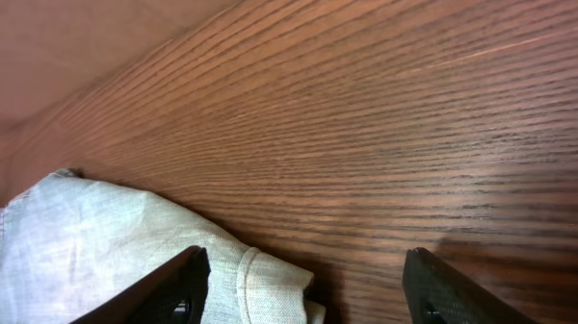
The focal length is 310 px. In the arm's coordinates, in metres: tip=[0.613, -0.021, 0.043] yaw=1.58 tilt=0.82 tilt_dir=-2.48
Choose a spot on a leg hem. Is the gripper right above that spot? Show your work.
Leg hem: at (260, 276)
Spot straight below the gripper: (368, 247)
Error right in the image ≈ -0.041 m
Error up in the image ≈ -0.013 m
Image right, in the arm's axes = (cos(yaw), sin(yaw)) = (cos(1.58), sin(1.58)) = (-0.009, 1.000)
Image up, in the arm's axes = (-sin(yaw), cos(yaw)) = (-1.000, -0.009)
Move = error right * image right + error up * image up = -0.041 * (-0.009, 1.000) + (-0.013) * (-1.000, -0.009) = (0.013, -0.041) m
New position = tip + move = (0.613, -0.021) + (0.013, -0.041) = (0.626, -0.062) m
Distance to move = sqrt(0.013^2 + (-0.041)^2) = 0.043 m
Lined up (within 0.02 m)? 0.043 >= 0.02, so no
